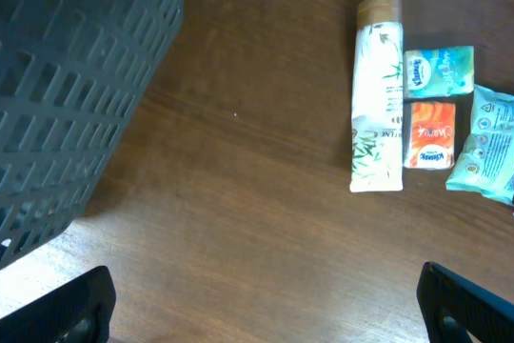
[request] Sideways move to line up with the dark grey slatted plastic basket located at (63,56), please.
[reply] The off-center distance of the dark grey slatted plastic basket located at (63,56) from the gripper centerline is 133 mm left.
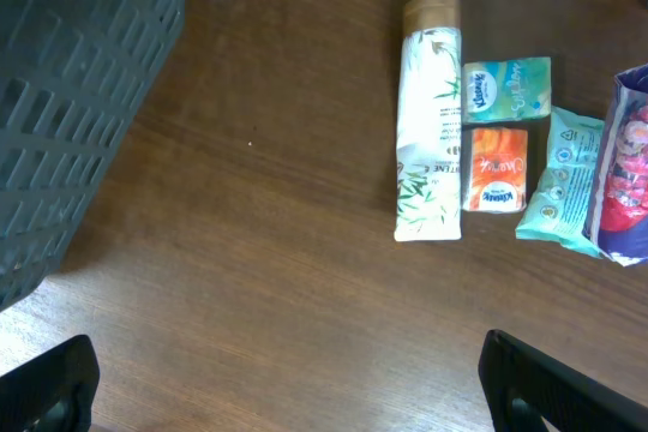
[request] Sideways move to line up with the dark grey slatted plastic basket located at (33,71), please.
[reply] The off-center distance of the dark grey slatted plastic basket located at (33,71) from the gripper centerline is 133 mm left.
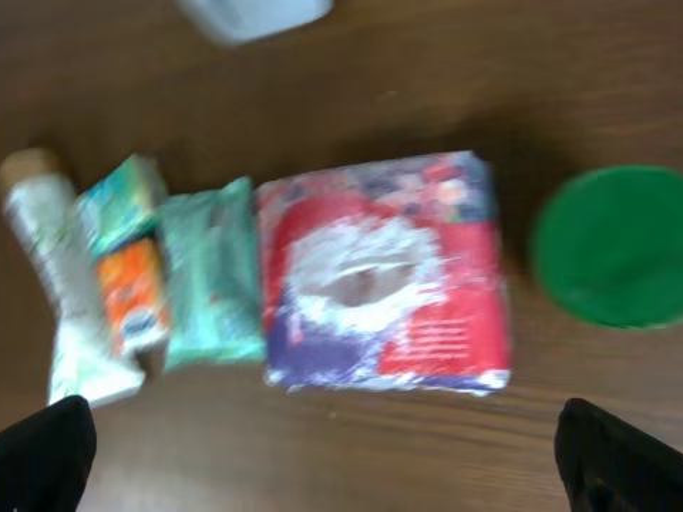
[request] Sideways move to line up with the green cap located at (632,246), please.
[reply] The off-center distance of the green cap located at (632,246) from the gripper centerline is 121 mm right.
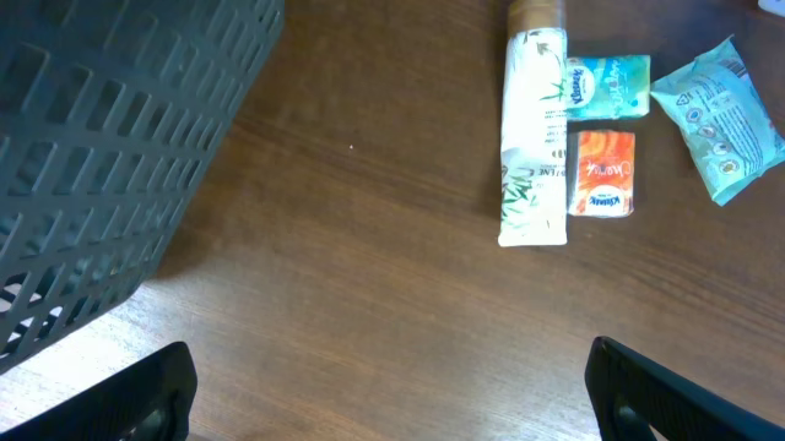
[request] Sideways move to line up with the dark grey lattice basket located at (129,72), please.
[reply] The off-center distance of the dark grey lattice basket located at (129,72) from the gripper centerline is 133 mm left.
